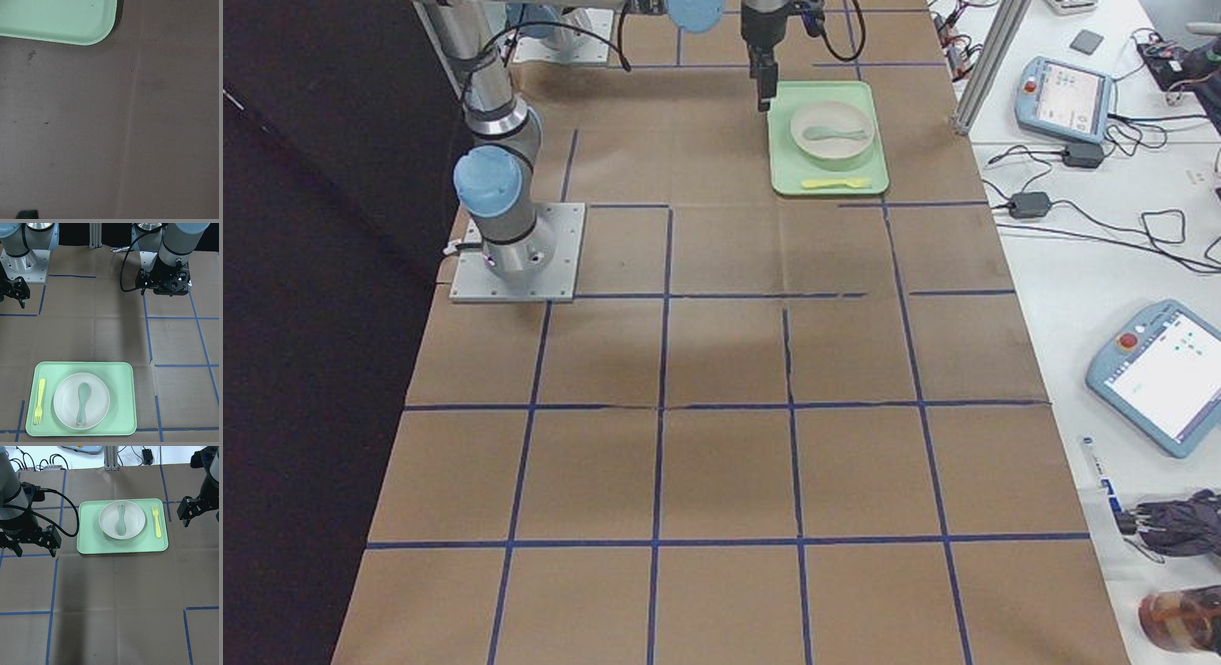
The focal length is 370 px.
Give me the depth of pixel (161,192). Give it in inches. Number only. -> 18.1
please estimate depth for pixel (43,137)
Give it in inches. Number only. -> 17.5
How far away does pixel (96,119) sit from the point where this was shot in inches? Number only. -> 17.3
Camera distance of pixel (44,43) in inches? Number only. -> 16.6
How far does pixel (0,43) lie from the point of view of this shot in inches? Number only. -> 16.6
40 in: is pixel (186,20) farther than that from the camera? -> No.
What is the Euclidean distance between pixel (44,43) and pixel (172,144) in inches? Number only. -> 7.6
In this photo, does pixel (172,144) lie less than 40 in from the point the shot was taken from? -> Yes.
